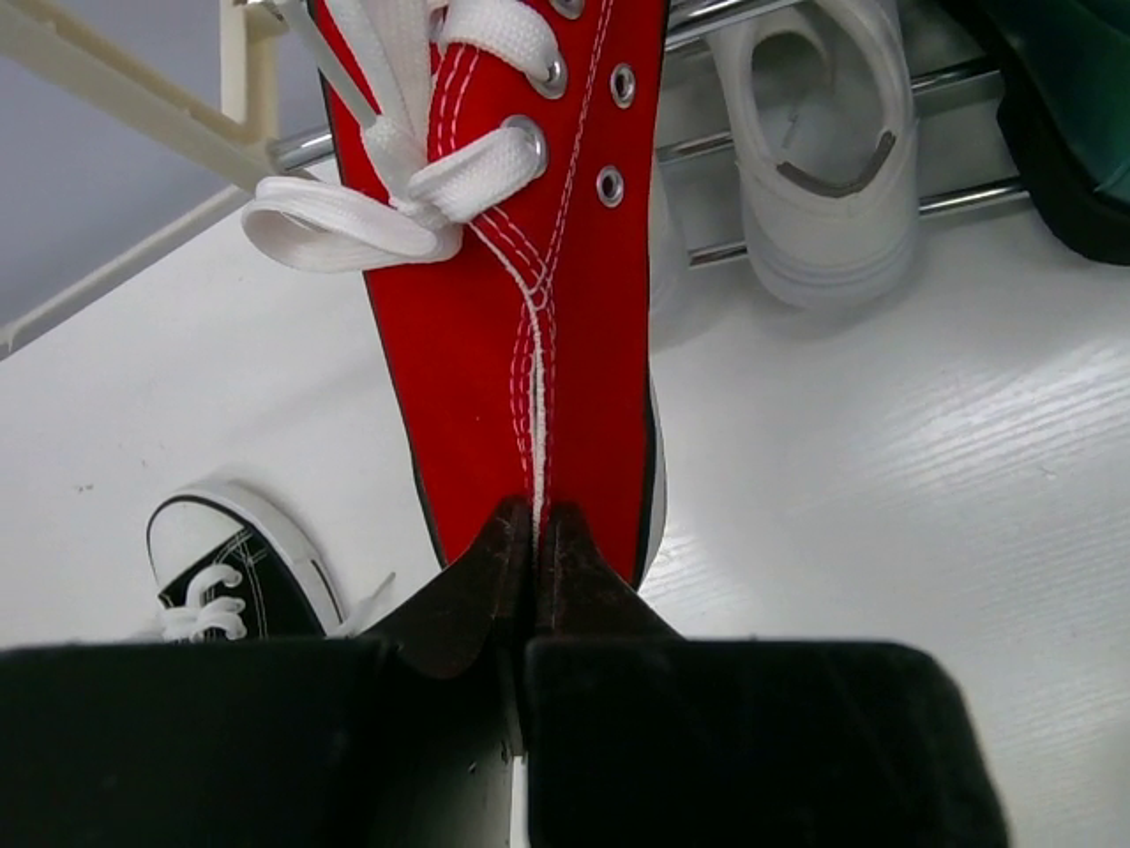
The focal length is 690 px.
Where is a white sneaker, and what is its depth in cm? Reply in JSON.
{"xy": [814, 75], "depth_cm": 27.5}
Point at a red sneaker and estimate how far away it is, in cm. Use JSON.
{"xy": [512, 318], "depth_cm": 13.0}
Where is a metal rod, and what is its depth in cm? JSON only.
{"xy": [998, 193], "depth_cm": 29.0}
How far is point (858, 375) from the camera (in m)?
0.326
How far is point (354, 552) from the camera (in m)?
0.408
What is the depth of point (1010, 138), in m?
0.282
